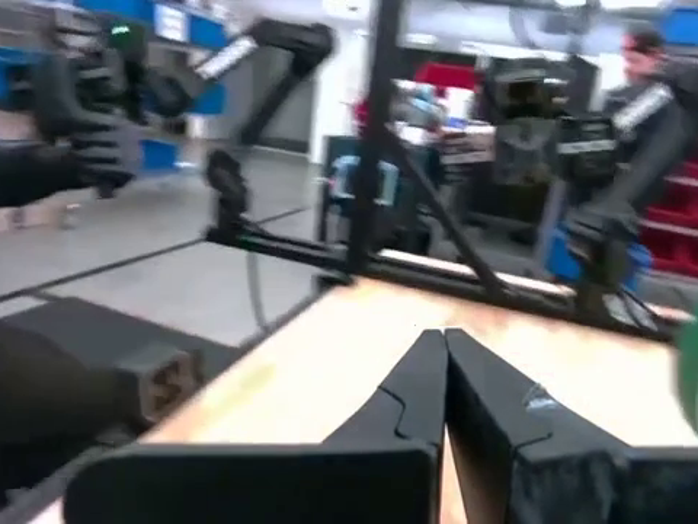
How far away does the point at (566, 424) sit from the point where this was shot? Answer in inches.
2 inches
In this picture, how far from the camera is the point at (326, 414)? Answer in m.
0.41 metres
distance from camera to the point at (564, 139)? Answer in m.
0.47 metres
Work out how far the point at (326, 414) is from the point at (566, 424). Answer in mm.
373 millimetres
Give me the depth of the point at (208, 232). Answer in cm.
83 centimetres
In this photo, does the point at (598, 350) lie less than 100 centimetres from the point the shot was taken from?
Yes
